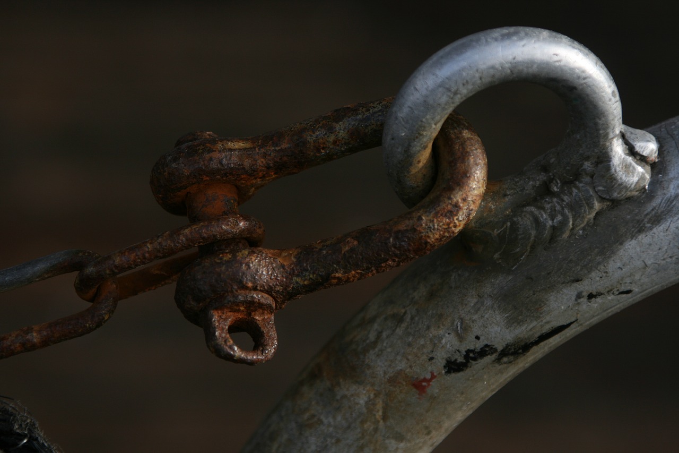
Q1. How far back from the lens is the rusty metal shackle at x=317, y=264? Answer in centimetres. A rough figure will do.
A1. 17

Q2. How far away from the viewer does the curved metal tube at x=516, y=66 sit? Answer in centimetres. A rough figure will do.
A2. 16

